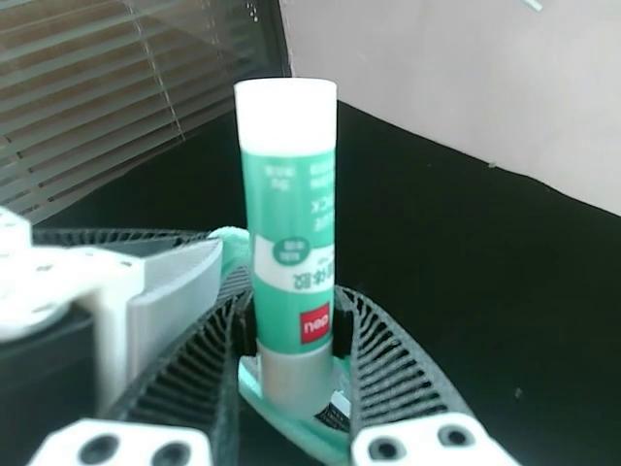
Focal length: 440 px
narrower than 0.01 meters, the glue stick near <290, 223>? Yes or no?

No.

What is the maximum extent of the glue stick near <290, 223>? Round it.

0.09 meters.

